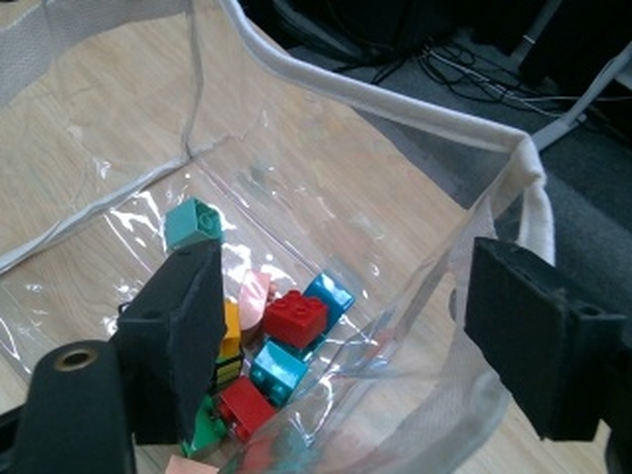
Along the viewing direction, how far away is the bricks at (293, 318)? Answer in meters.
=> 0.277 m
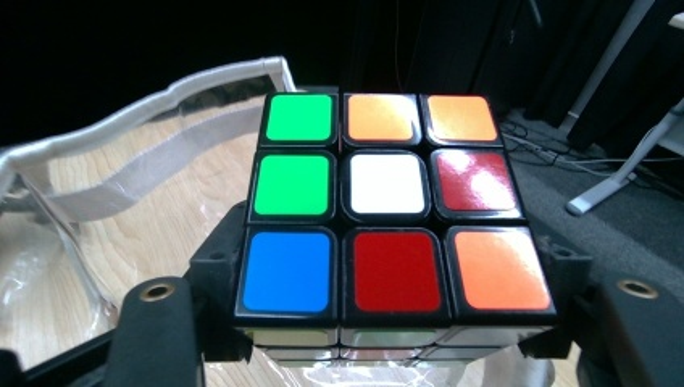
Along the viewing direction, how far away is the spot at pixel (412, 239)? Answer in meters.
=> 0.069 m
